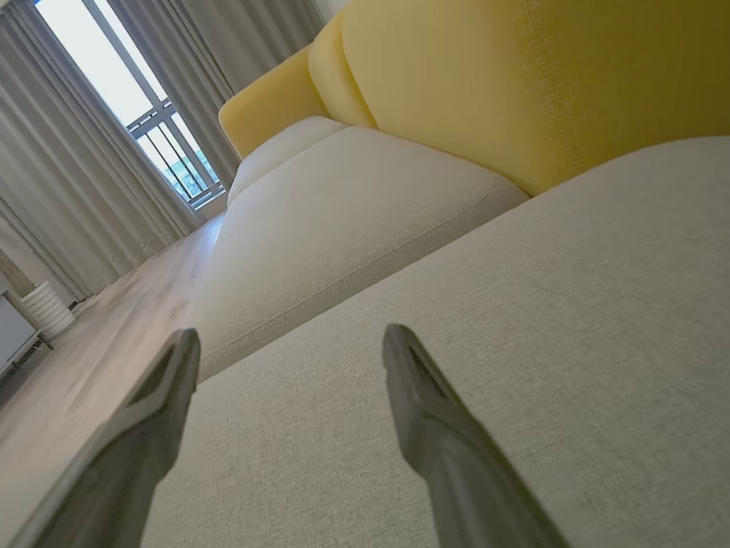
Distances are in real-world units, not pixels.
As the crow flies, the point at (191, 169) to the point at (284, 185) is 112.5 inches.
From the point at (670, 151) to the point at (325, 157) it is 34.1 inches.
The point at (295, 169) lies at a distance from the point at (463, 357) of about 42.2 inches.
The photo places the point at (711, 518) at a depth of 6.9 inches.
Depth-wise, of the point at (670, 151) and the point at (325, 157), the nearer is the point at (670, 151).
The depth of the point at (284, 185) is 44.6 inches.
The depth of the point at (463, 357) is 11.7 inches.
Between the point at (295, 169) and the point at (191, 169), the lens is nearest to the point at (295, 169).
